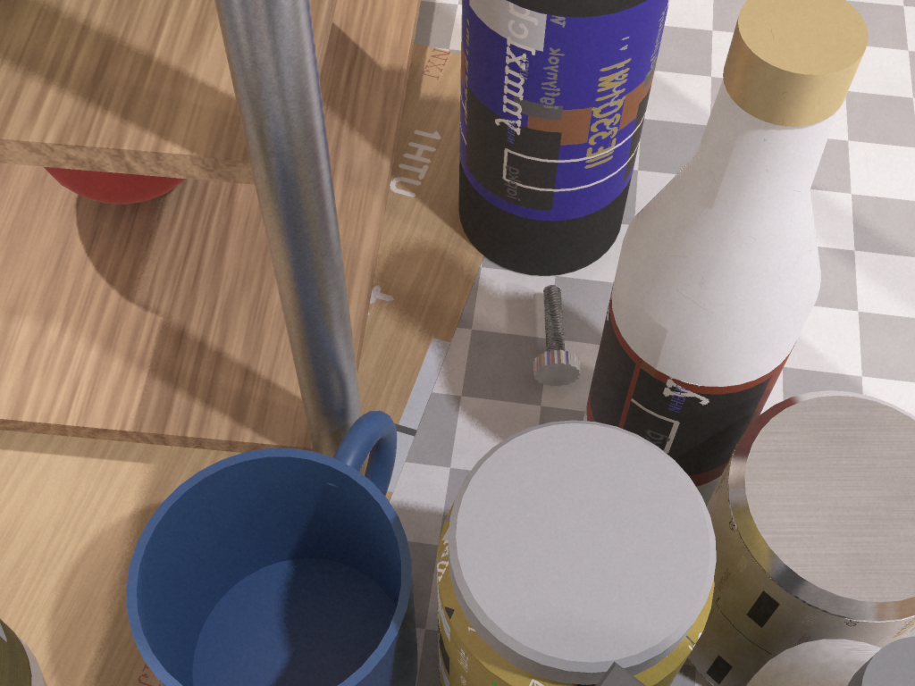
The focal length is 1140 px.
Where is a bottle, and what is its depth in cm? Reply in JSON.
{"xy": [729, 245], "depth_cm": 30.7}
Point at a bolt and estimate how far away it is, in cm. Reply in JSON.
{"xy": [555, 357], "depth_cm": 46.5}
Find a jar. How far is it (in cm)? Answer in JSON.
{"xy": [573, 562], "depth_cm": 29.5}
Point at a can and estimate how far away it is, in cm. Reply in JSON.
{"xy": [811, 533], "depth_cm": 32.8}
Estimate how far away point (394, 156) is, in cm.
54.4
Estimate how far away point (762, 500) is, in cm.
33.3
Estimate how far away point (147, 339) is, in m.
0.477
